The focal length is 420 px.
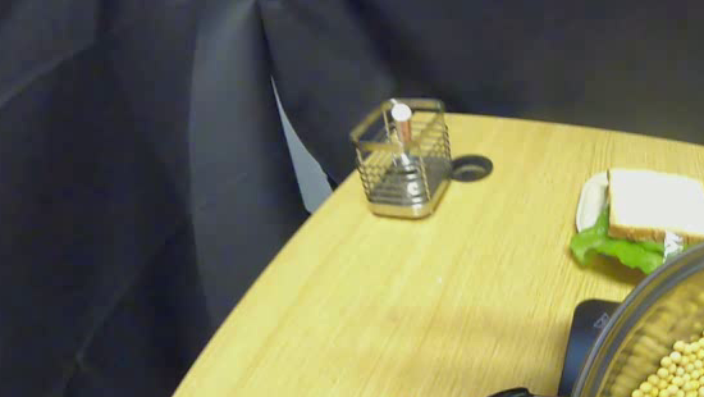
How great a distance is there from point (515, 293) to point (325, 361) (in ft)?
0.59

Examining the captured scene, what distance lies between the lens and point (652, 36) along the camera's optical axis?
1.317ft

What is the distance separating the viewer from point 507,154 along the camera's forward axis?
507 millimetres

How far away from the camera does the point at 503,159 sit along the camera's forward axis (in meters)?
0.50

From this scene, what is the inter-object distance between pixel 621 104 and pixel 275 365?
59.6 centimetres

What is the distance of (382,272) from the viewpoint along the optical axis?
0.39 metres

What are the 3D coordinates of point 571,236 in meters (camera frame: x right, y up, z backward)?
(0.211, -0.040, -0.353)

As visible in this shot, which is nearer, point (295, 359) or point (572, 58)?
point (295, 359)

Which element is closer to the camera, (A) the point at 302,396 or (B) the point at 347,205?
(A) the point at 302,396

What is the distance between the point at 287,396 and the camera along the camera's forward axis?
1.003 feet

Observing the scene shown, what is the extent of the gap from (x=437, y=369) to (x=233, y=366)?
19.3 centimetres

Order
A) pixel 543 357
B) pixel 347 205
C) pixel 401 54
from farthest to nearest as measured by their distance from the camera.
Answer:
1. pixel 401 54
2. pixel 347 205
3. pixel 543 357

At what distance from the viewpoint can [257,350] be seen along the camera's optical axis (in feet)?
1.17

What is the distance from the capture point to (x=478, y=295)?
335mm

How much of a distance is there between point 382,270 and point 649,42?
0.48 meters

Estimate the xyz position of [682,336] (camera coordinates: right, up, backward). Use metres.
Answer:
(0.167, -0.081, -0.149)

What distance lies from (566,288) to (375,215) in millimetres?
236

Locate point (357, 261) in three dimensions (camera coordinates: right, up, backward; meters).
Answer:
(0.005, -0.072, -0.416)

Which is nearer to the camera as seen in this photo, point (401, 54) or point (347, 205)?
point (347, 205)

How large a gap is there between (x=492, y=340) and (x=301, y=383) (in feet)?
0.55

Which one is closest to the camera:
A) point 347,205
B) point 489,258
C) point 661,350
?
point 661,350

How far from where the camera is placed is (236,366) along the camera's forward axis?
1.136 ft

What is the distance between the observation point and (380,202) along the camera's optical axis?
0.46 meters
